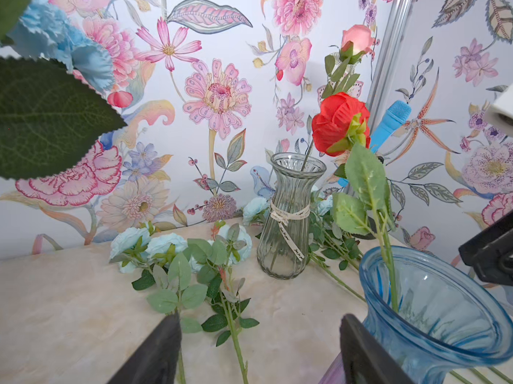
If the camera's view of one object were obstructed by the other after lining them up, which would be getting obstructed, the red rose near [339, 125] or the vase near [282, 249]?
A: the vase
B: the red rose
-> A
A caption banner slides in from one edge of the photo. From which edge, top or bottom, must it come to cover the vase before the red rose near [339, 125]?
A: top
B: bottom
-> B
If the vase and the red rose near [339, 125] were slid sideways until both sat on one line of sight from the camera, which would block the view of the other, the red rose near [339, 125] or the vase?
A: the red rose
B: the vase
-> A
